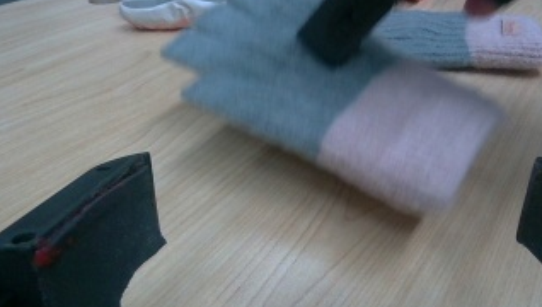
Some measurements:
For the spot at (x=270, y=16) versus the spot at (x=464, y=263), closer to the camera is the spot at (x=464, y=263).
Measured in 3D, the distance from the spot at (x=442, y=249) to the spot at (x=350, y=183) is 52 mm.
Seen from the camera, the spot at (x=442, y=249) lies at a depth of 144 mm.
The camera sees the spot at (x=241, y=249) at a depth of 154 mm.
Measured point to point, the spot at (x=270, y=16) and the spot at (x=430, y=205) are 125 mm apart.
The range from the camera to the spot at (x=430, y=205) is 135 mm.
